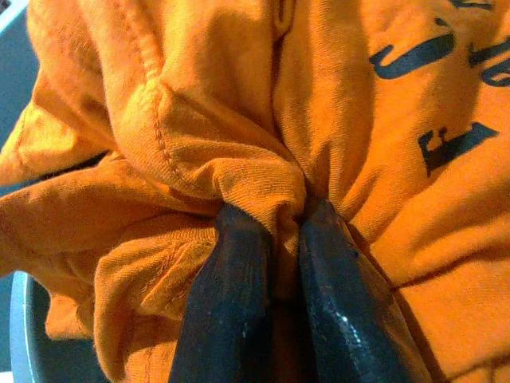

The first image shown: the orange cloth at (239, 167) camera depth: 8.2 cm.
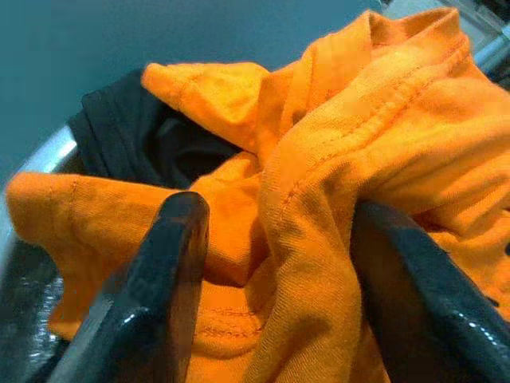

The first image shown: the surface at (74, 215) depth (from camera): 9.7 cm.
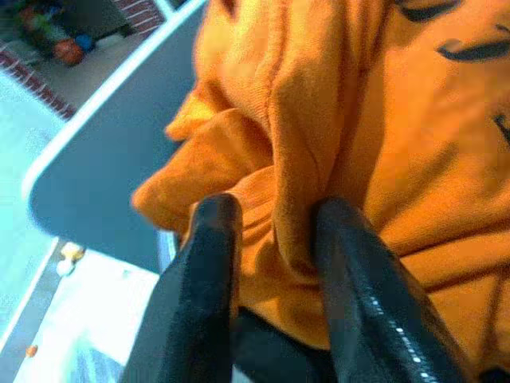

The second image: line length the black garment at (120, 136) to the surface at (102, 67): 4.2 cm.
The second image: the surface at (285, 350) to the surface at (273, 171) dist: 4.5 cm.
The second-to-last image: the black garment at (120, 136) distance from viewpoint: 17.1 cm.
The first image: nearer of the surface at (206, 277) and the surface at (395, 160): The surface at (206, 277).
